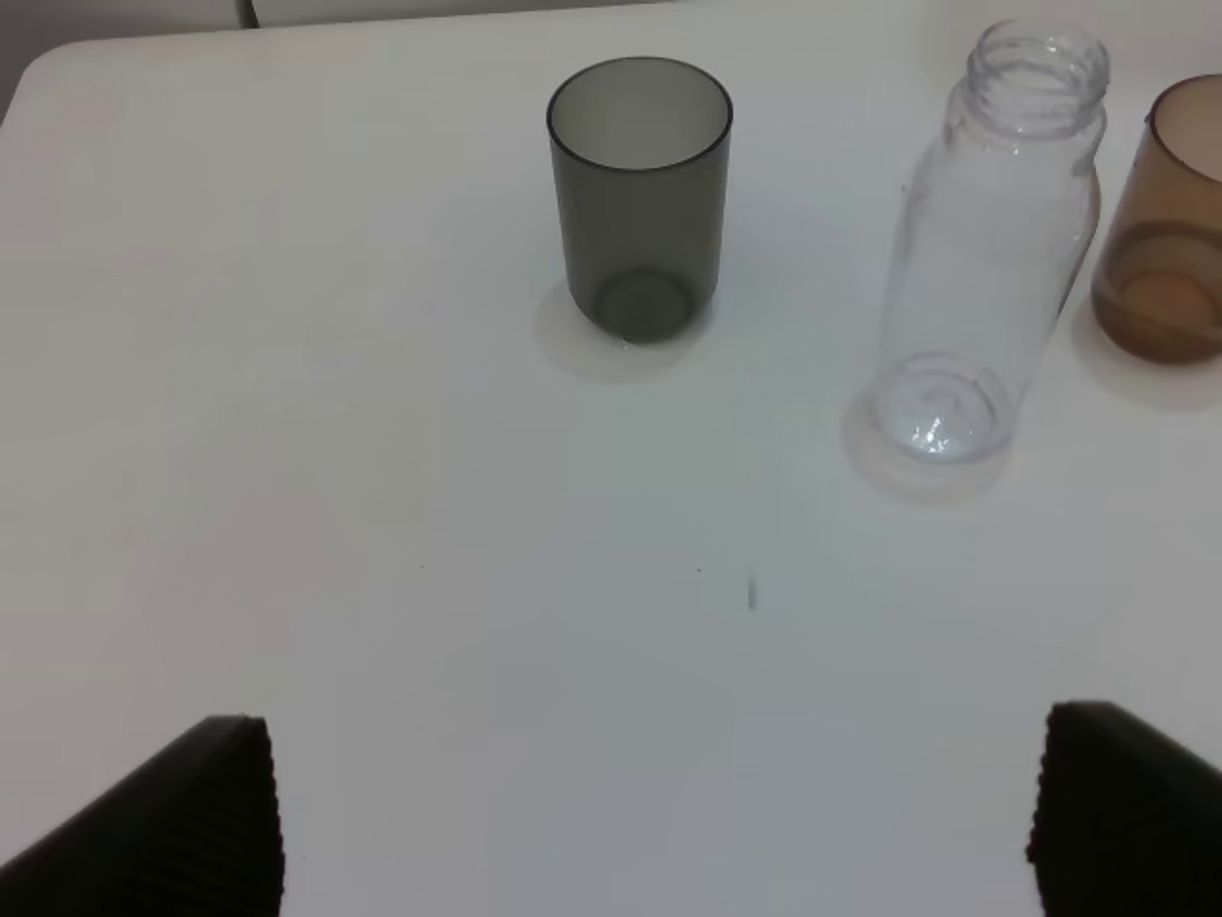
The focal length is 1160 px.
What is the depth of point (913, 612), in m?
0.398
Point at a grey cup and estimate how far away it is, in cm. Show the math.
Location: (640, 195)
Opposite edges: (639, 58), (639, 342)
Span in the image = 342 - 58 = 284 px
True span ~ 11.0 cm
Depth = focal length * true span / span in the image = 1160 * 11.0 / 284 = 44.9 cm
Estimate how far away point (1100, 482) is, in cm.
42.9
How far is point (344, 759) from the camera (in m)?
0.372
